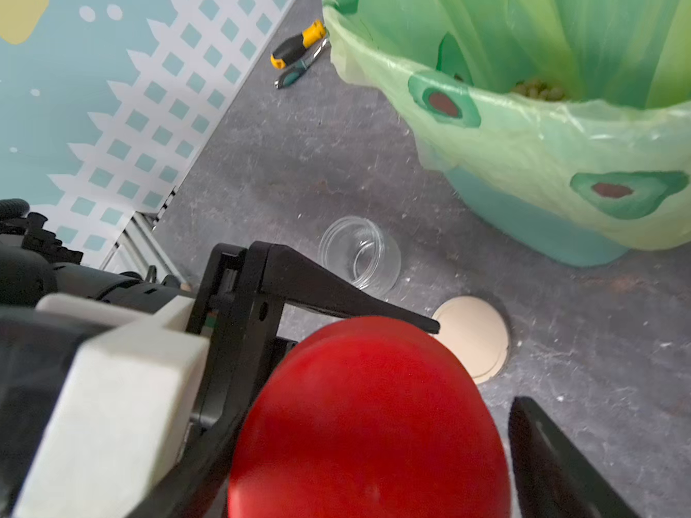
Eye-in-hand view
Measured from the camera, the closer of point <675, 507> and point <71, 514> is point <71, 514>.
Measured from the camera, the closer of point <568, 462> and point <9, 21> is point <568, 462>.
Measured from the camera, the closer of point <59, 415> and point <436, 57> is point <59, 415>.
The distance from the camera to point <421, 54> comes out to 0.231 m.
The Euclidean distance from point <675, 507> to point <568, 462> measures 0.307 m.
